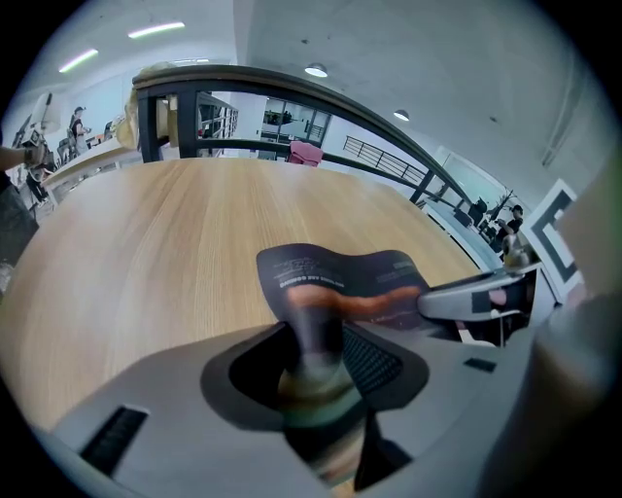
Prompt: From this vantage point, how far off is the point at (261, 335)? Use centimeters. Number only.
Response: 7.1

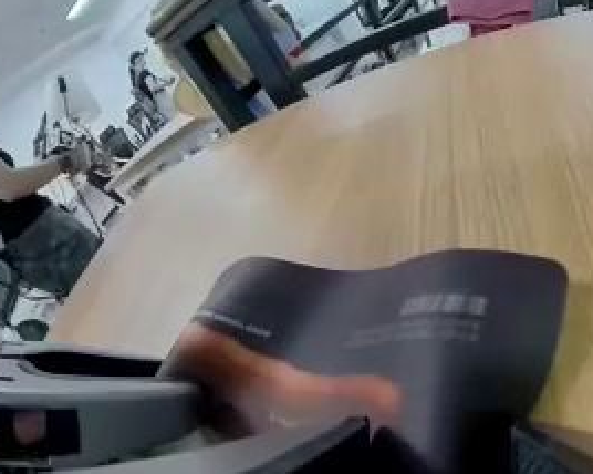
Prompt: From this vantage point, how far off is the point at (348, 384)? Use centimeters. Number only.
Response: 11.9

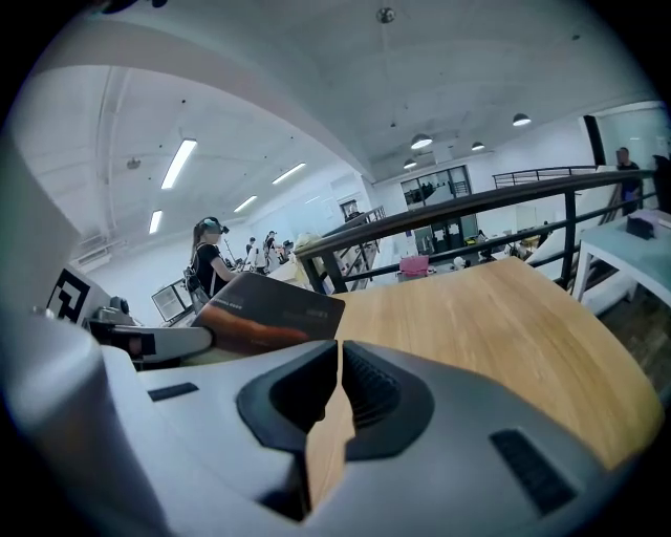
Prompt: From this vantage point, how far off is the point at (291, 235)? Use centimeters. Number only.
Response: 575.3

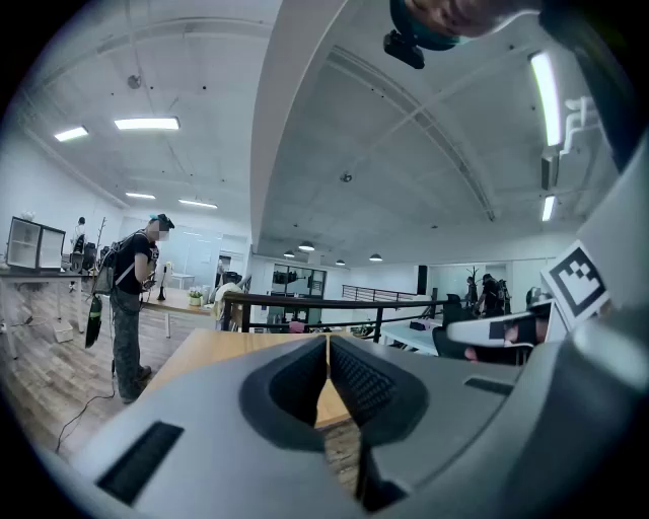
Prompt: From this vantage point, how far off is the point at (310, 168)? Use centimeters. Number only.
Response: 306.4

